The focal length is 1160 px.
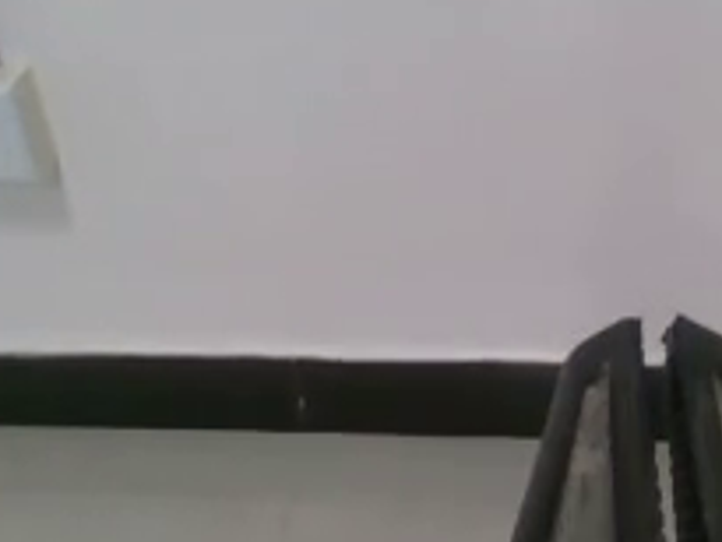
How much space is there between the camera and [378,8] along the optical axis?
27.42 inches

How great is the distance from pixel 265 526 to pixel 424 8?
35.8 cm

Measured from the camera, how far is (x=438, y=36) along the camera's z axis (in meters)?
0.70

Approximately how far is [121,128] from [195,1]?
0.10 m

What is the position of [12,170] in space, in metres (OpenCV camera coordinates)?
(-0.211, -0.059, 0.769)

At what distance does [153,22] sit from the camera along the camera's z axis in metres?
0.72

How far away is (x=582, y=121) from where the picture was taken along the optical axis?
2.325 feet

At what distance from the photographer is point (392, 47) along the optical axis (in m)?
0.71

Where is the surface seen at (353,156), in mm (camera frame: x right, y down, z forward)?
(-1, -70, 748)

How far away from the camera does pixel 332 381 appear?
2.716ft

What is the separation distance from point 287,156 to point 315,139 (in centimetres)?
2.3

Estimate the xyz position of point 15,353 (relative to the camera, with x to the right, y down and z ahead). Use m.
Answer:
(-0.240, 0.062, 0.869)

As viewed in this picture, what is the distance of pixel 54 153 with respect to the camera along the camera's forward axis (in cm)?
78.3

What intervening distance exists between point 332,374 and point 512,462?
142mm

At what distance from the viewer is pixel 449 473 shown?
81.3 cm

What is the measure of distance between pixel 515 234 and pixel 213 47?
21.7 cm

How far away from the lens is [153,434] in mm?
874

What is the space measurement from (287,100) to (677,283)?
278 mm

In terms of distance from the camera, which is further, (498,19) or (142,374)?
(142,374)
